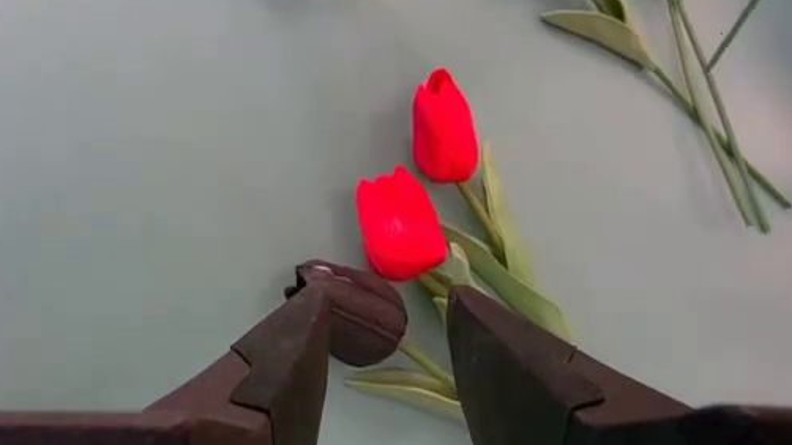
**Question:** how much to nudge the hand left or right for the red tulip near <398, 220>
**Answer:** 0.010 metres right

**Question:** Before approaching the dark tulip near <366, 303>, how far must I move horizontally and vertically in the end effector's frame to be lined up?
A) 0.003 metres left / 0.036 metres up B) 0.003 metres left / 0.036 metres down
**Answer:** B)

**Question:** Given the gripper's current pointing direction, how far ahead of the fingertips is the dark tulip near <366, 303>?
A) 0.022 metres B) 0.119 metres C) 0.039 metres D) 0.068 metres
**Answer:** D)

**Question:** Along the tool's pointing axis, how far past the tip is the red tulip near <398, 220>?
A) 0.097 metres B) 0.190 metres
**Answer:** A)

